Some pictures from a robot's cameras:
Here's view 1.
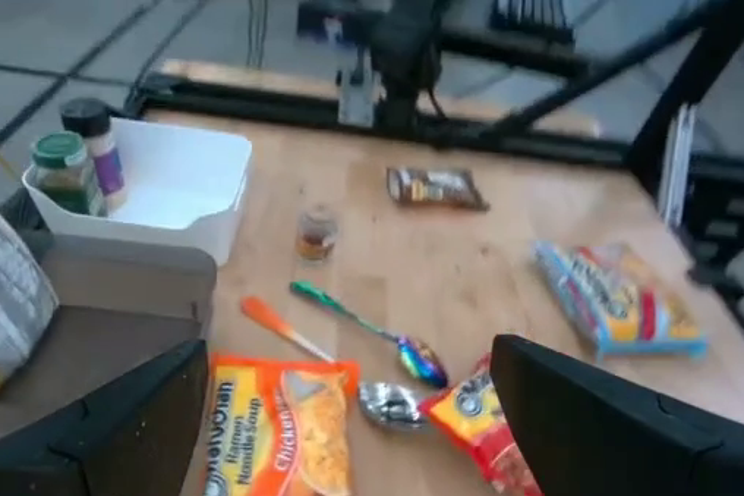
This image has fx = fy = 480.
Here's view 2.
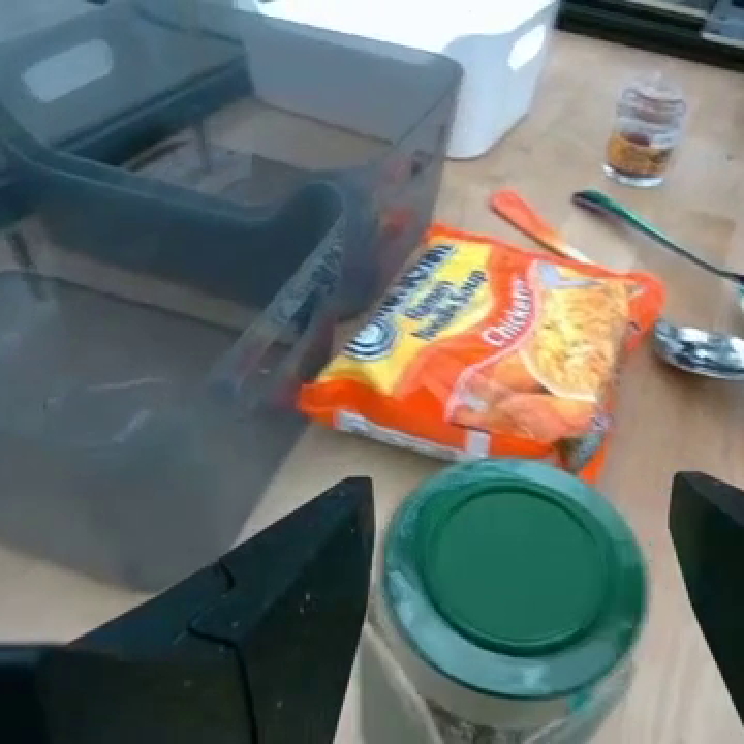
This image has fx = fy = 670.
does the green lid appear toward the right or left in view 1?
Left
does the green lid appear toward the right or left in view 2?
Right
